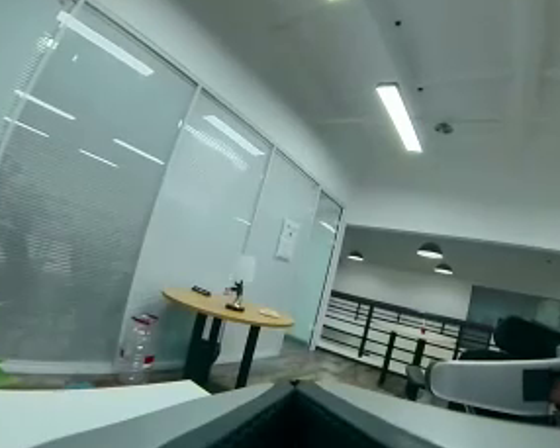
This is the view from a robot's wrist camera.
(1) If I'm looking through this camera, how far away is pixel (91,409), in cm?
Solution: 35.0 centimetres.
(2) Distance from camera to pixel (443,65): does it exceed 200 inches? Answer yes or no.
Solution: No.
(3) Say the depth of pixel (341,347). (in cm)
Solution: 413.3 centimetres.
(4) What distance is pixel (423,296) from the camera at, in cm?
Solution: 421.9 centimetres.
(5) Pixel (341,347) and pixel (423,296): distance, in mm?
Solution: 1501 millimetres.
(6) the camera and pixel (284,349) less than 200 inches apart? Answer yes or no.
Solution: Yes.
